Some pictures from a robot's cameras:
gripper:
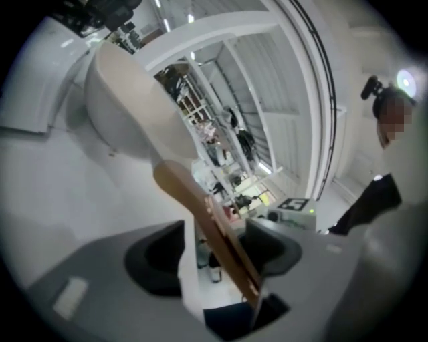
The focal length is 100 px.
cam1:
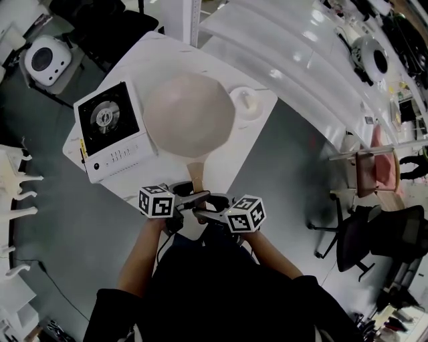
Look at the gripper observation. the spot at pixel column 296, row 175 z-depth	2.55 metres
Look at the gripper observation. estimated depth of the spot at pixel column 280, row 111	1.75 metres
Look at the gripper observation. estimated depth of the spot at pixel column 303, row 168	1.80 metres
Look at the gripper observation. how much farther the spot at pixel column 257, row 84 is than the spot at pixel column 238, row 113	0.84 metres
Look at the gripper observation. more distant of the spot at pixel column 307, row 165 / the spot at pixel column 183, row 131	the spot at pixel column 307, row 165
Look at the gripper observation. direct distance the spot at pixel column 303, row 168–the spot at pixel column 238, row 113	1.94 metres
